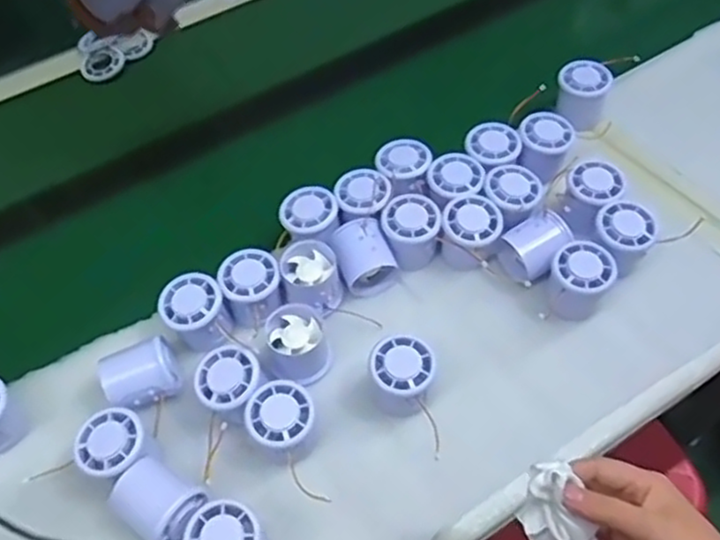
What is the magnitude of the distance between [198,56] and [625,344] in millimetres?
689

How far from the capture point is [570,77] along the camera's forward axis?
2.484 ft

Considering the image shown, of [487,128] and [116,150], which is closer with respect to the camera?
[487,128]

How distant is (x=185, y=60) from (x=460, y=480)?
0.69 meters

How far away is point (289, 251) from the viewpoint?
0.66 metres

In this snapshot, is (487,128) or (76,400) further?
(487,128)

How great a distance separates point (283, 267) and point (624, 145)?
1.321 ft

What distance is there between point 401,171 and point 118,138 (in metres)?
0.46

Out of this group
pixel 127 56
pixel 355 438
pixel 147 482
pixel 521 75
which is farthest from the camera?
pixel 521 75

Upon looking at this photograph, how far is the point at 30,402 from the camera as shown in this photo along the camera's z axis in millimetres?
629

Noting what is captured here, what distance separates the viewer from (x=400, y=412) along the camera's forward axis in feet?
2.03

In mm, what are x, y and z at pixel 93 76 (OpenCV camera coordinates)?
(-346, -252, 903)

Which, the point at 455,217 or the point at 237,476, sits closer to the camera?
the point at 237,476

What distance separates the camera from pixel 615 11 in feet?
4.81

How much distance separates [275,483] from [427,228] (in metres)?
0.27

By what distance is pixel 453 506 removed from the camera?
57.6 cm

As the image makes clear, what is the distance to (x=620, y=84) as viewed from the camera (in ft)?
2.73

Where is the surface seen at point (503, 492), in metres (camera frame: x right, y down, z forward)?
(0.118, 0.184, 0.578)

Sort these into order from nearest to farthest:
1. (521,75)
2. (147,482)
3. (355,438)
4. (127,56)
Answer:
(147,482)
(355,438)
(127,56)
(521,75)

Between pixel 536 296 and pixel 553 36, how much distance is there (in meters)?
0.90

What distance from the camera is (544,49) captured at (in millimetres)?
1392

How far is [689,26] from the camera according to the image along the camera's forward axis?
1.43m

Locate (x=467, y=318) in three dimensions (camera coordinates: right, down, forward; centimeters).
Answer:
(10.4, 4.7, 67.3)
